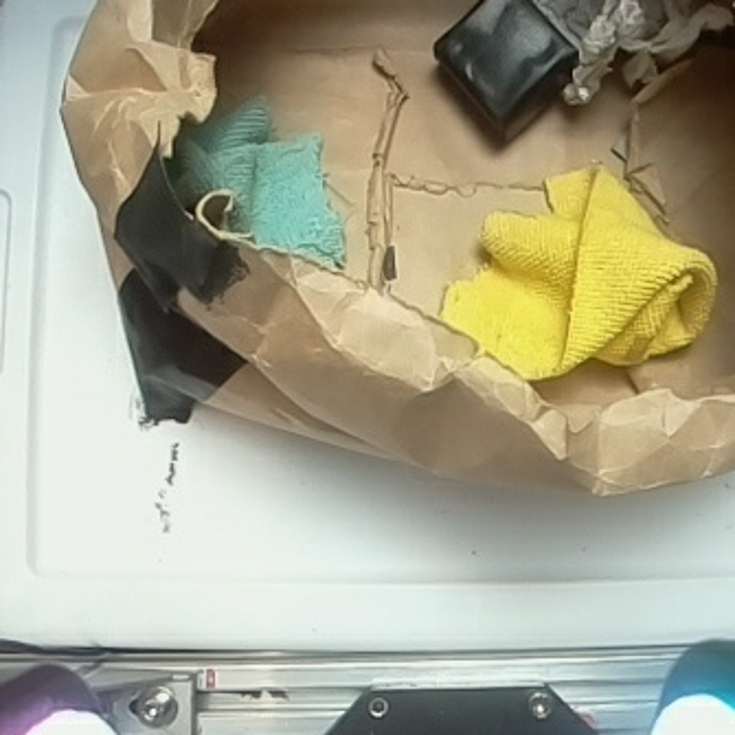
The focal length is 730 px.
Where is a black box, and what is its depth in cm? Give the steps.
Pixel: (503, 51)
Endpoints: (463, 17), (547, 106)
Apparent size = sqrt((547 - 463)**2 + (106 - 17)**2) = 122 px
Physical size ~ 4.8 cm
Distance from the camera = focal length * physical size / apparent size = 730 * 4.8 / 122 = 28.7 cm
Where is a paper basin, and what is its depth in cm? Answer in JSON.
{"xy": [354, 345], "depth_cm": 18.1}
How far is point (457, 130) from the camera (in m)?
0.301
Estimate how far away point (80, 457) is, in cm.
28.8
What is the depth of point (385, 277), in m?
0.290
